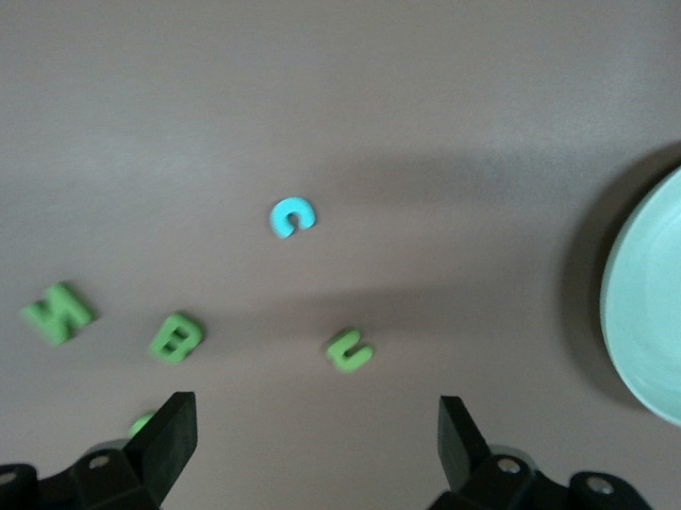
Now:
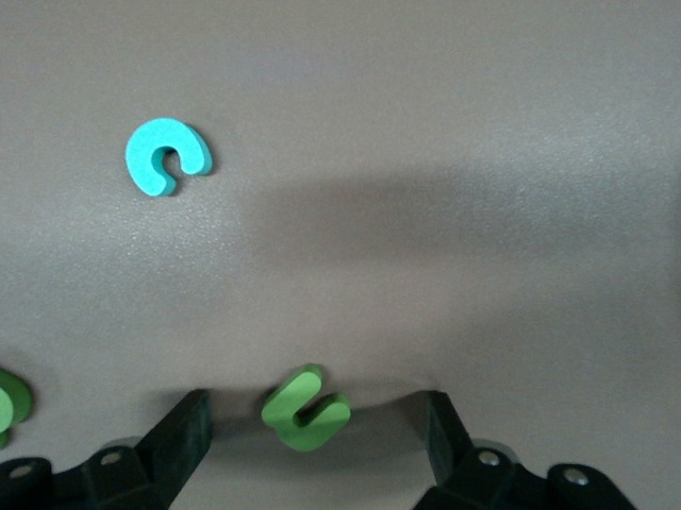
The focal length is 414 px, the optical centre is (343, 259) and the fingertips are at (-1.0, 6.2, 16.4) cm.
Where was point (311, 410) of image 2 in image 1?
[351, 353]
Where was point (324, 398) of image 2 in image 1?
[357, 347]
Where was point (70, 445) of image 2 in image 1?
[219, 360]
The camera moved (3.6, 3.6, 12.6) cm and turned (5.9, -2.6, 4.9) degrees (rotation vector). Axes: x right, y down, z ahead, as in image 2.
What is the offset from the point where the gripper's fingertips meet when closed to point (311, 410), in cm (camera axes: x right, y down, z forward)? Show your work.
Match in image 1: (351, 353)
Lens distortion: small
With the camera's turn undone = (351, 353) rotated by (-5.9, 2.6, -4.9) degrees = (380, 397)
Shift in x = 380 - 311 = 69 px
Pixels from centre = 380 - 343 = 37 px
Depth = (focal length · move right - pixels from centre · move ahead) / shift = (414 · 3.6 - 37 · 12.6) / 69 = (1490.4 - 466.2) / 69 = 1024.2 / 69 = 14.8 cm
Right of the camera = (x - centre x) · depth / focal length = (311 - 343) · 14.8 / 414 = -1.1 cm
Down from the camera = (y - centre y) · depth / focal length = (410 - 259) · 14.8 / 414 = 5.4 cm
From the fingertips = (right, down, depth) - fingertips = (-1.1, 5.4, 14.8) - (-1.0, 6.2, 16.4) = (-0.1, -0.8, -1.6) cm
Between the fingers? yes
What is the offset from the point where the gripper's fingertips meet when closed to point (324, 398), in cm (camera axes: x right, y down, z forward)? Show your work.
Match in image 1: (357, 347)
Lens distortion: small
With the camera's turn undone = (357, 347) rotated by (-5.9, 2.6, -4.9) degrees = (386, 391)
Shift in x = 386 - 324 = 62 px
Pixels from centre = 386 - 343 = 43 px
Depth = (focal length · move right - pixels from centre · move ahead) / shift = (414 · 3.6 - 43 · 12.6) / 62 = (1490.4 - 541.8) / 62 = 948.6 / 62 = 15.3 cm
Right of the camera = (x - centre x) · depth / focal length = (324 - 343) · 15.3 / 414 = -0.7 cm
Down from the camera = (y - centre y) · depth / focal length = (398 - 259) · 15.3 / 414 = 5.1 cm
From the fingertips = (right, down, depth) - fingertips = (-0.7, 5.1, 15.3) - (-1.0, 6.2, 16.4) = (0.3, -1.1, -1.1) cm
Between the fingers? maybe
